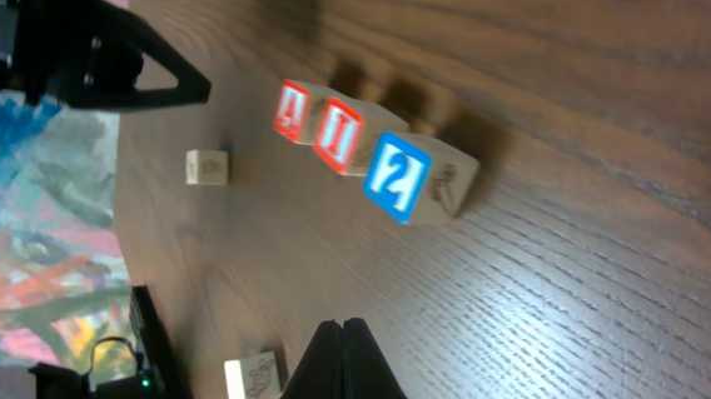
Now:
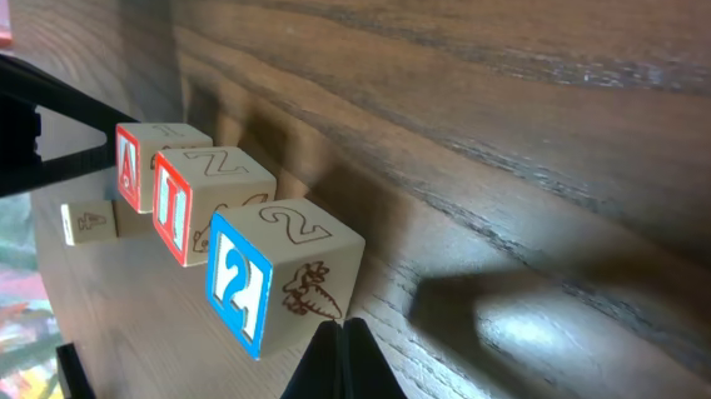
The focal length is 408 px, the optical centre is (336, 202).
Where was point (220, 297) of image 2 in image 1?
[376, 188]
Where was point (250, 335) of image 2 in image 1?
[401, 209]
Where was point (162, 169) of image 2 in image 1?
[333, 108]
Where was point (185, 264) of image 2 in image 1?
[344, 173]
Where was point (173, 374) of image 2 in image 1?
[270, 292]
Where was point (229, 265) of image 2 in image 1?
[392, 164]
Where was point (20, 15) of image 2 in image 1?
[147, 0]
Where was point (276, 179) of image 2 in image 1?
[409, 124]
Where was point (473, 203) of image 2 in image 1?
[564, 134]
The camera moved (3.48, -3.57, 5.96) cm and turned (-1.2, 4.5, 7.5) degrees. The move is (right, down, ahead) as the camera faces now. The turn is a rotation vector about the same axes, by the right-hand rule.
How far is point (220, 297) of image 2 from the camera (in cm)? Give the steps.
Match in image 1: (376, 188)
Lens distortion: small
Corrected for the turn = (376, 188) rotated by (1.2, -4.5, -7.5) degrees = (341, 177)
Parallax in x = 341 - 220 = 121 px
Pixels from centre = 341 - 336 = 5 px
Depth = (focal length · move right - pixels from centre · move ahead) / parallax = (408 · 3.48 - 5 · 5.96) / 121 = (1419.84 - 29.8) / 121 = 1390.04 / 121 = 11.5 cm
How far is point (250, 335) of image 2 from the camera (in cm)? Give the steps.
Match in image 1: (401, 209)
Lens distortion: small
Corrected for the turn = (401, 209) rotated by (1.2, -4.5, -7.5) degrees = (368, 194)
Parallax in y = 194 - 335 = -141 px
Pixels from centre = 194 - 202 = -8 px
Depth = (focal length · move down - pixels from centre · move ahead) / parallax = (408 · (-3.57) - (-8) · 5.96) / (-141) = (-1456.56 - (-47.68)) / (-141) = -1408.88 / (-141) = 10.0 cm
